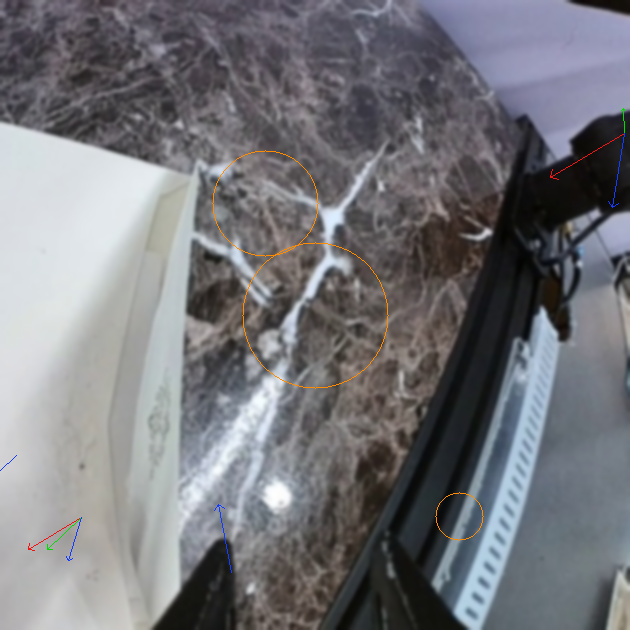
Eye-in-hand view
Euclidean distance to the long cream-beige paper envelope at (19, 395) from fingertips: 105 millimetres
